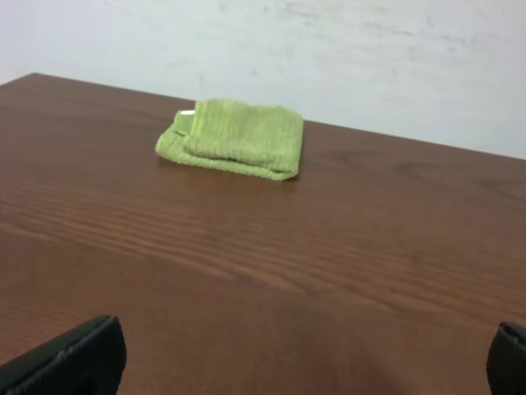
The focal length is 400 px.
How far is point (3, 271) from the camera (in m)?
0.308
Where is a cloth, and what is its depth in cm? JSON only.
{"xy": [240, 137], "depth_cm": 48.2}
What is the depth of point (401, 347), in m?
0.293
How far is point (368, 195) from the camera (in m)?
0.464
